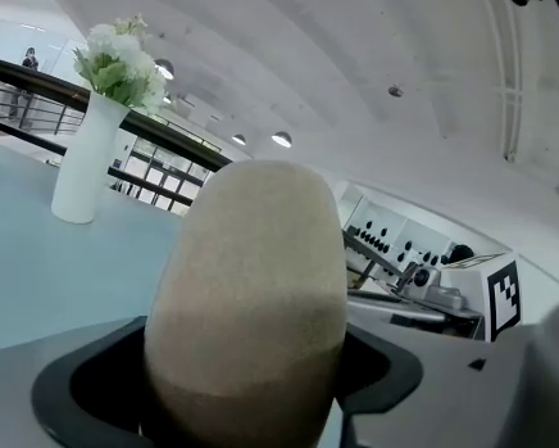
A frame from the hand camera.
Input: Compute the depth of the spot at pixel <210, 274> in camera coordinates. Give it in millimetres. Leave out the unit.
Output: 72
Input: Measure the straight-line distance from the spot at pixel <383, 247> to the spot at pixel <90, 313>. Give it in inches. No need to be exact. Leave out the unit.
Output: 227
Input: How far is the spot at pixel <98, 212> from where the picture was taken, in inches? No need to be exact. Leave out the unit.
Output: 12
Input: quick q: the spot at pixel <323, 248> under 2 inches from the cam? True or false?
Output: False
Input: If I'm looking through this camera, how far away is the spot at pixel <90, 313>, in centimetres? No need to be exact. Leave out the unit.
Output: 15
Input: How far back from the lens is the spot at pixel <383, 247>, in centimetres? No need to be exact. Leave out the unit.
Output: 506
